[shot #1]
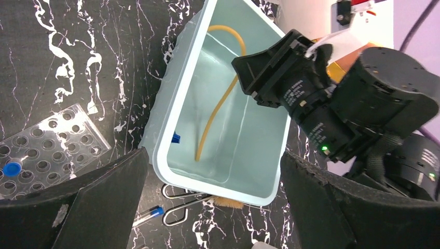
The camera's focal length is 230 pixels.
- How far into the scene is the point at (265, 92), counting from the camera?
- 28.4 cm
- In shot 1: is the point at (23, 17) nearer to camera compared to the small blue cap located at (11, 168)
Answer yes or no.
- no
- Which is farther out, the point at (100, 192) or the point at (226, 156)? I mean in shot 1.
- the point at (226, 156)
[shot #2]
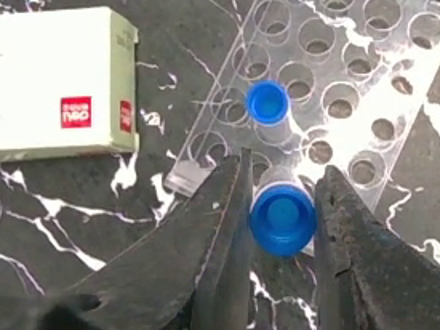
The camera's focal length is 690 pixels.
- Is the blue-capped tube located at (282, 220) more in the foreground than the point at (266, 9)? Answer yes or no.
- yes
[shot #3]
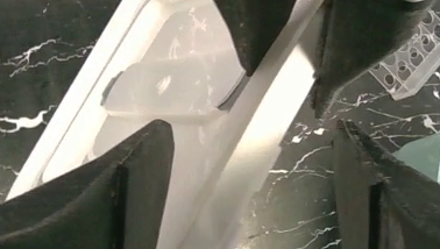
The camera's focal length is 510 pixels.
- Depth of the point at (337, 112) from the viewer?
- 44.3 cm
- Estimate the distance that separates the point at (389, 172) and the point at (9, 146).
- 35.4 cm
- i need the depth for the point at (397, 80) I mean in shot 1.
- 17.1 cm
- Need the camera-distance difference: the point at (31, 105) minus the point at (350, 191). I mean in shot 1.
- 20.9 cm
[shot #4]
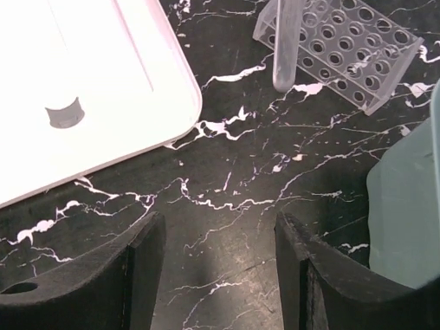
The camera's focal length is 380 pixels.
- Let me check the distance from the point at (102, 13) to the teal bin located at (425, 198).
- 30.4 cm
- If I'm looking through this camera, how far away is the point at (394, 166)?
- 25.9 cm
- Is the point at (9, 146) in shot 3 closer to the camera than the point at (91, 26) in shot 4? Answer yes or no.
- no
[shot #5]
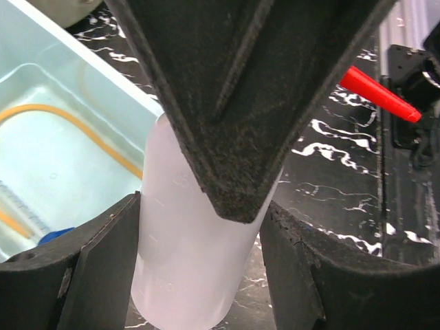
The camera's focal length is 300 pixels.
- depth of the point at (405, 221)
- 41.6 cm
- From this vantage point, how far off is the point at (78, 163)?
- 37.7 cm
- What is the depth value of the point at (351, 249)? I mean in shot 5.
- 8.7 cm
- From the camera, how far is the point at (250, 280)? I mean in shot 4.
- 29.9 cm
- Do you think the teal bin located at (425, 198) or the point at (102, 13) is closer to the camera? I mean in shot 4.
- the teal bin located at (425, 198)
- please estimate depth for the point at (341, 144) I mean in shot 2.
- 28.1 cm
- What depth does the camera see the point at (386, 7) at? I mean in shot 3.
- 11.4 cm
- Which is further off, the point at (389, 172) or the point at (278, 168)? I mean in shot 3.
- the point at (278, 168)
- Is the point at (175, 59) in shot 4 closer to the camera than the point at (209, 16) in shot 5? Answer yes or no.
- no
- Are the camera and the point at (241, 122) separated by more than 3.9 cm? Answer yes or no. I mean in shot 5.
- yes
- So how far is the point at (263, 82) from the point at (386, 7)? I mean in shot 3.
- 6.4 cm
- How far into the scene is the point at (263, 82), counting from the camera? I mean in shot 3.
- 17.2 cm
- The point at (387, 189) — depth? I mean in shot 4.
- 26.9 cm
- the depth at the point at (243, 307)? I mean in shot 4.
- 29.3 cm
